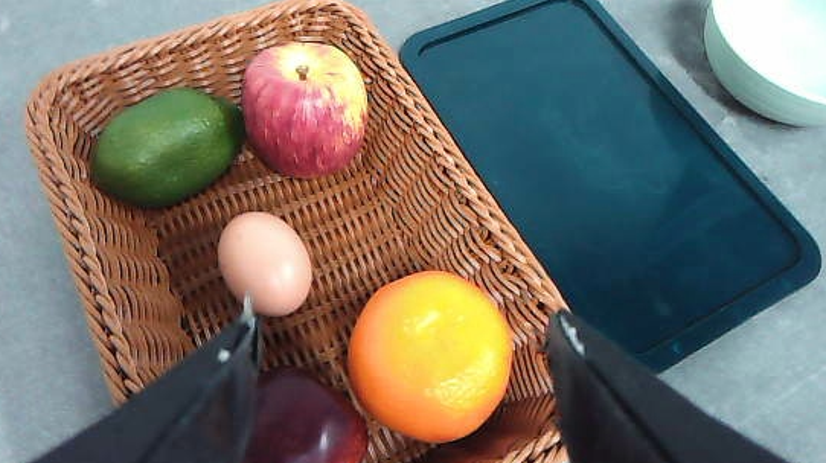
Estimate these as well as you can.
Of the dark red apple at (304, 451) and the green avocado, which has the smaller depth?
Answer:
Between the green avocado and the dark red apple at (304, 451), the nearer to the camera turns out to be the dark red apple.
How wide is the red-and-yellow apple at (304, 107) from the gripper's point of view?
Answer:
The physical width of the red-and-yellow apple at (304, 107) comes out to 68 millimeters.
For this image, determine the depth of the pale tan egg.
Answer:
In camera coordinates, the pale tan egg has a depth of 345 millimeters.
